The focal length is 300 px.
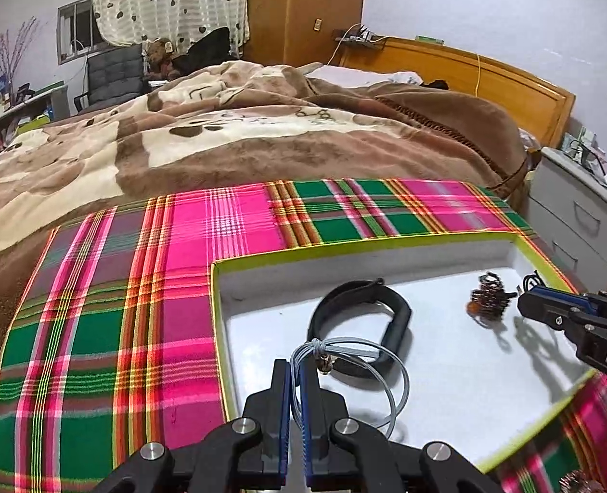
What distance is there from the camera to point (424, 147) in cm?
72.2

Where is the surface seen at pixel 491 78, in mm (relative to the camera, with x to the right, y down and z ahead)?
(829, -793, 972)

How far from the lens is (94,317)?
0.537 ft

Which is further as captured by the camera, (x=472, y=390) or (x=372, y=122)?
(x=372, y=122)

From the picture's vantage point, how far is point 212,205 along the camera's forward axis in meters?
0.282

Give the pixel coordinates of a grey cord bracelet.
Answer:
(363, 378)

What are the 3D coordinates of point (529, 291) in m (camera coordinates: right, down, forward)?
(0.160, 0.025, 0.163)

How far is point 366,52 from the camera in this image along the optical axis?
157.7cm

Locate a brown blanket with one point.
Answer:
(204,146)

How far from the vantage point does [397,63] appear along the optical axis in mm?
1412

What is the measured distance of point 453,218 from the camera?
1.015 feet

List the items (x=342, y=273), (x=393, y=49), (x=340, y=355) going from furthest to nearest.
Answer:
(x=393, y=49), (x=342, y=273), (x=340, y=355)

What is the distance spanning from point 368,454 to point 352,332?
0.380 feet

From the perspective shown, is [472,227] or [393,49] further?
[393,49]

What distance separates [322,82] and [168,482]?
57.59 inches

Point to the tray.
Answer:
[224, 330]

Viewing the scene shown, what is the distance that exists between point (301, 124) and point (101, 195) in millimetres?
498

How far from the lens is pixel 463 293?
209 millimetres

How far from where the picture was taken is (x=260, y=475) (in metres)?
0.057

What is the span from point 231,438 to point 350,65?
211.9 centimetres
